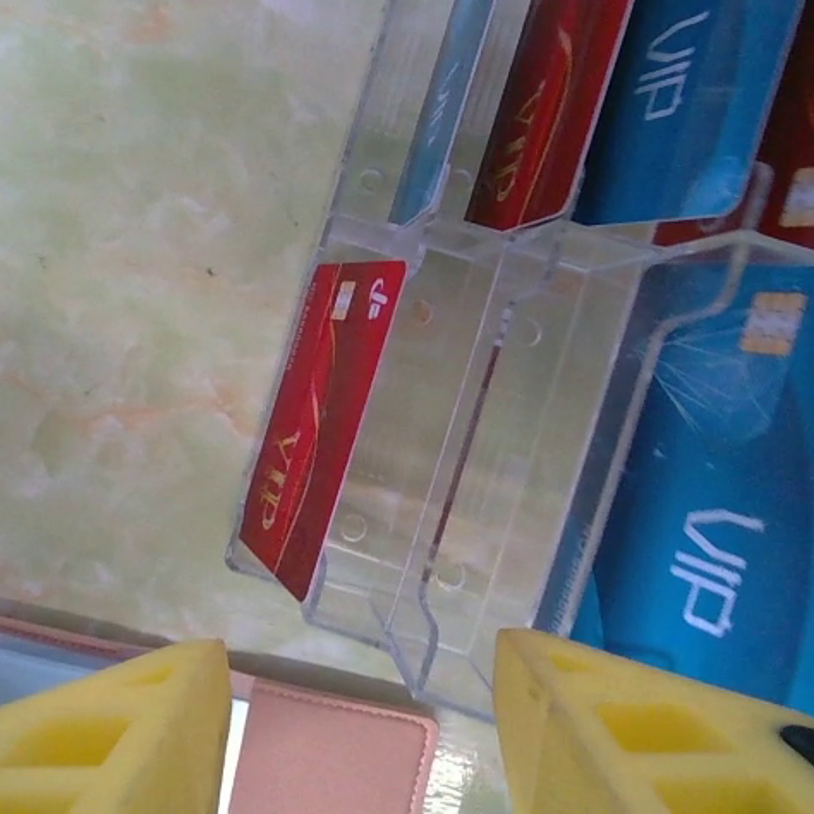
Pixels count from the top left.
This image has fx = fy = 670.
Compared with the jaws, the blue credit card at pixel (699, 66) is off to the right.
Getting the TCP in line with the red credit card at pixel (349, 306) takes 0 centimeters left and 2 centimeters up.
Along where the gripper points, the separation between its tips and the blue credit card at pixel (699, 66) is 7 centimeters.
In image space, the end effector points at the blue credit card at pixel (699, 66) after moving up.
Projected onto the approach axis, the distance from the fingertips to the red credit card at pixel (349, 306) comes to 10 centimeters.
